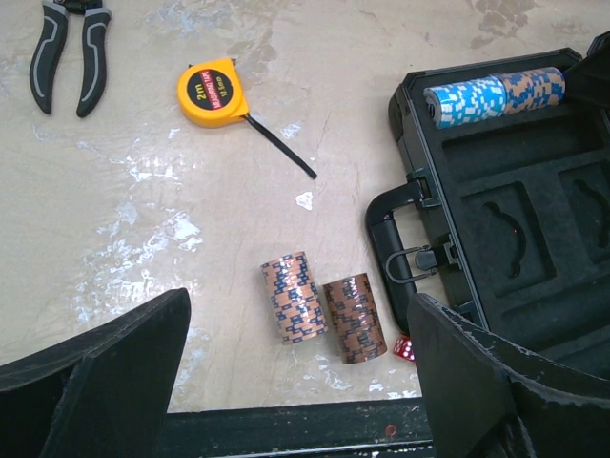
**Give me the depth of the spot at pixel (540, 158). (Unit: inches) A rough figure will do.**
Somewhere near 16 inches.

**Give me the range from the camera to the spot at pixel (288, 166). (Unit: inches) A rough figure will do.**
The spot at pixel (288, 166) sits about 15 inches away.

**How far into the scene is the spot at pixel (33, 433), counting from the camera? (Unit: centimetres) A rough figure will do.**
It's about 7 centimetres away.

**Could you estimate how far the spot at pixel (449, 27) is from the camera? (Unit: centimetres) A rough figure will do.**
About 45 centimetres from the camera.

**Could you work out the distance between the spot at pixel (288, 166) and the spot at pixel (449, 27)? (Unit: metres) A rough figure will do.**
My estimate is 0.25 metres.

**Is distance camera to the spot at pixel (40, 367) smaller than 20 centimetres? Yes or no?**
yes

